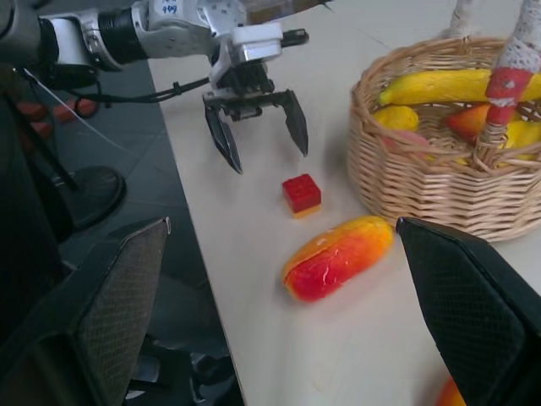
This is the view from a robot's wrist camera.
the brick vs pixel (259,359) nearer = pixel (259,359)
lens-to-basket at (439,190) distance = 10.1 inches
